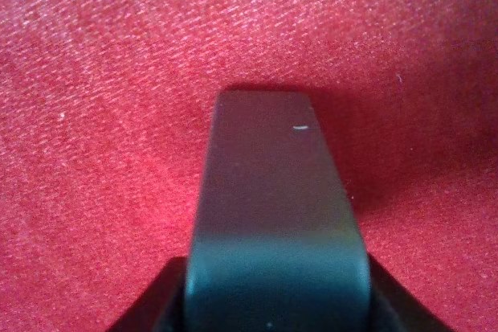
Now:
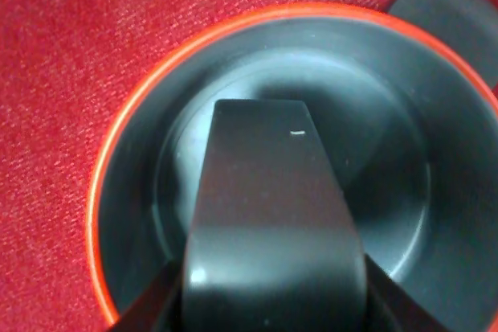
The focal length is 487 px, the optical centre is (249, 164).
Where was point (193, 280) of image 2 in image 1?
moved
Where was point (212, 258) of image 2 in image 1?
moved
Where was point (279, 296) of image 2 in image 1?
moved
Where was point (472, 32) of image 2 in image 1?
out of view
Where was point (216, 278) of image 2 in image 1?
moved
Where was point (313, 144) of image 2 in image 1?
moved
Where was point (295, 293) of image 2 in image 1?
moved
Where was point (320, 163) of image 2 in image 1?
moved
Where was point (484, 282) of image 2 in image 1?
out of view
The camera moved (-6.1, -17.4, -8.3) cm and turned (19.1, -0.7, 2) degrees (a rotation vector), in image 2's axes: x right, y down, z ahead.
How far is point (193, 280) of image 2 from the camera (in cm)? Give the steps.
In image 1: it moved, so can't triangulate
Estimated depth ≈ 9.0 cm
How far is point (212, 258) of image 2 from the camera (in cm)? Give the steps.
In image 1: it moved, so can't triangulate
Estimated depth ≈ 9.1 cm
